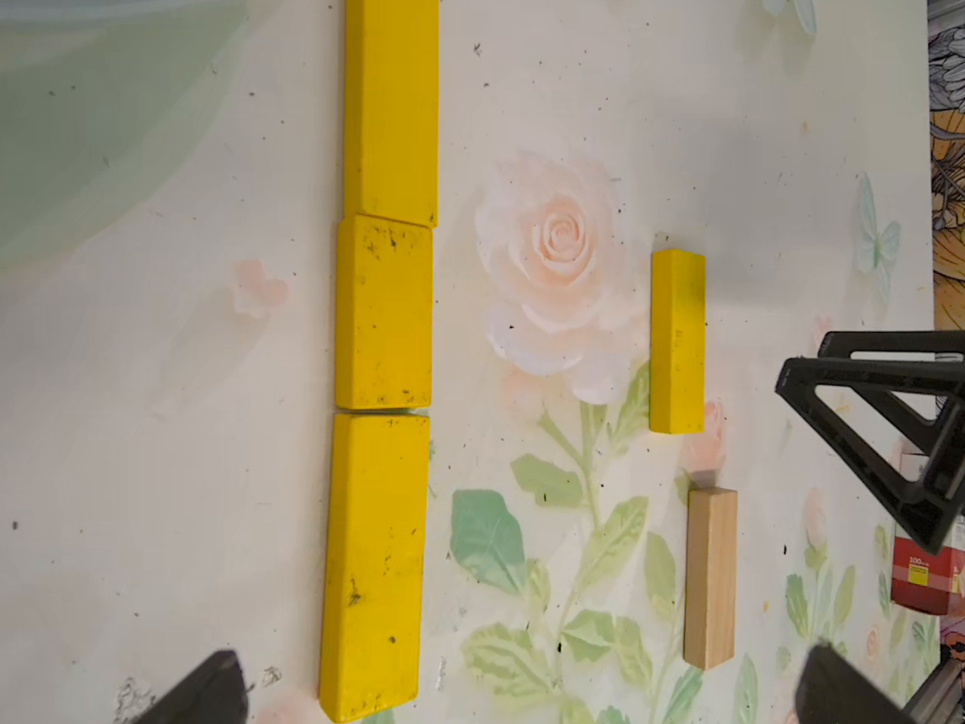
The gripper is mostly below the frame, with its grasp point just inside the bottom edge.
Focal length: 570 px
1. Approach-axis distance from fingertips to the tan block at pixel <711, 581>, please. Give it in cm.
Around 16.0 centimetres forward.
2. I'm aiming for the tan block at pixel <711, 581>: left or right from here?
Pretty sure it's right.
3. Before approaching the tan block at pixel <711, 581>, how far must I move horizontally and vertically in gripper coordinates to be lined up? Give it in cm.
Go 9.8 centimetres right and 14.7 centimetres down.
